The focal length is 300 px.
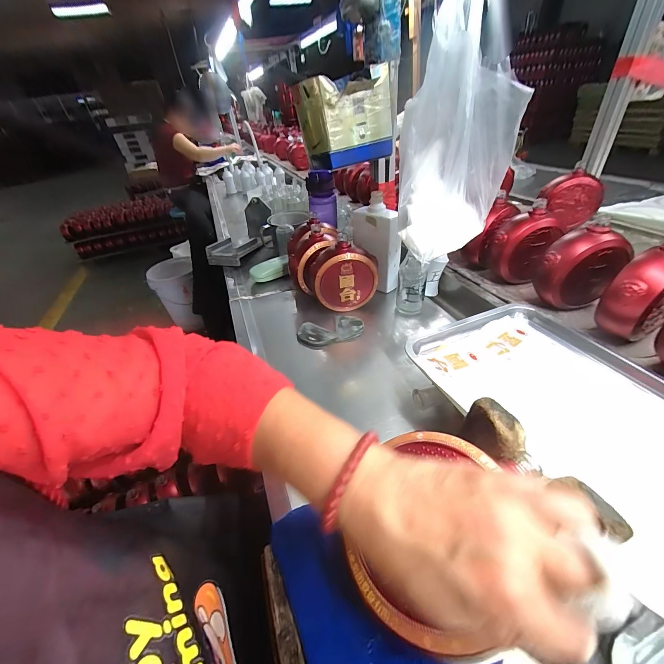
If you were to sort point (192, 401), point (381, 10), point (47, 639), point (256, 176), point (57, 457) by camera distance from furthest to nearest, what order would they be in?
point (256, 176), point (381, 10), point (192, 401), point (57, 457), point (47, 639)

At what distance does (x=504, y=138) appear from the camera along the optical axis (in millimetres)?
403

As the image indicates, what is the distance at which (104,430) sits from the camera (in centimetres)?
20.7

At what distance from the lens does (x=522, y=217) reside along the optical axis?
1.891 feet

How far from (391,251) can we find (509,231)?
0.224 m

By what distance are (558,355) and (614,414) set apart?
0.097 m

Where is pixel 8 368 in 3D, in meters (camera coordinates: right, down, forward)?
(-0.184, 0.021, 0.171)

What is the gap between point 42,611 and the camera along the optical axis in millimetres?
141

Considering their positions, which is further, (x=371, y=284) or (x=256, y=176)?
(x=256, y=176)

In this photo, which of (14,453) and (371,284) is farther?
(371,284)

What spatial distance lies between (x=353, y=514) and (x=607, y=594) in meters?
0.112

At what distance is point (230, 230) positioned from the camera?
1301mm

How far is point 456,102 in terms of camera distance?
375 mm

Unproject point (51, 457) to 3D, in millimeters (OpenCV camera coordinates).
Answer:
(-176, 79, 187)

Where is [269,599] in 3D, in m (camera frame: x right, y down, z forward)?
(-0.050, 0.216, 0.242)

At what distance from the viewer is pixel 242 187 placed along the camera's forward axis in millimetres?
1709

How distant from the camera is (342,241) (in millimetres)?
586

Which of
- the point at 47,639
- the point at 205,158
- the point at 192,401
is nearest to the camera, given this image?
the point at 47,639

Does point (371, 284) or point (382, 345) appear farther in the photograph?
point (371, 284)

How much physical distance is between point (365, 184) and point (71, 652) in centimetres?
117.6

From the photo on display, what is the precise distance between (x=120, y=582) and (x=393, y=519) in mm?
166

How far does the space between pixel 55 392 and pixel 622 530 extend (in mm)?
363

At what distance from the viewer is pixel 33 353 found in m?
0.186
